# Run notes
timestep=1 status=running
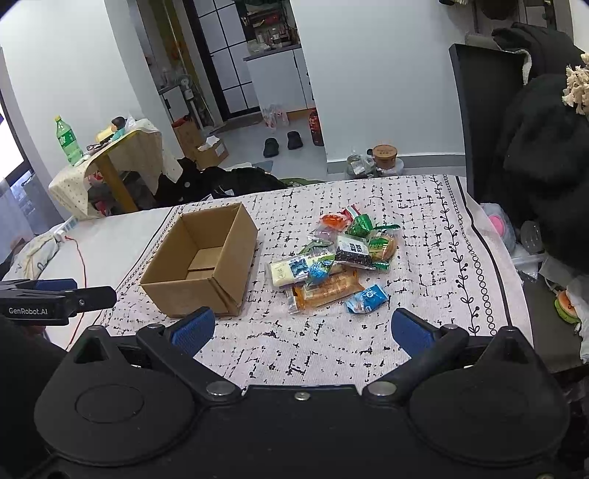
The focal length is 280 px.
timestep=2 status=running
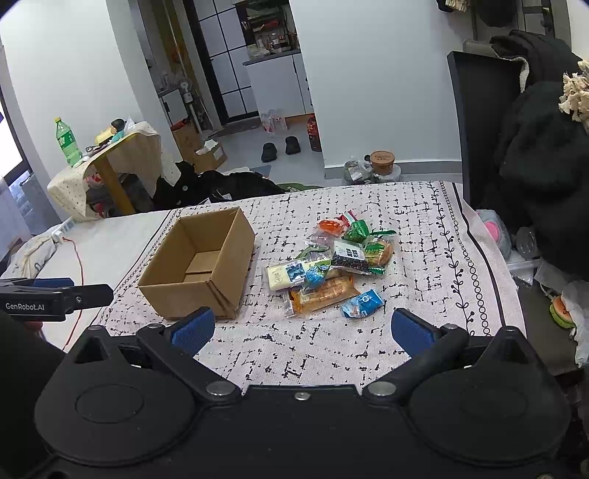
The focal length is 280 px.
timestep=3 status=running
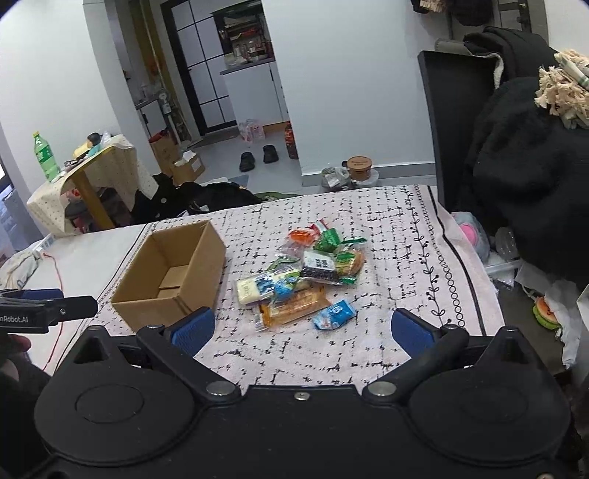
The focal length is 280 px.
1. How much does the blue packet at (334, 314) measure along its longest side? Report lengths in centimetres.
6.4 cm
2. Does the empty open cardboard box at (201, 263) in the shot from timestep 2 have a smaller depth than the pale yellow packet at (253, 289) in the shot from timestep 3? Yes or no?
no
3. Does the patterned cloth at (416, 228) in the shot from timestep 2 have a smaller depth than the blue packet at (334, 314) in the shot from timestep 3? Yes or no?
no
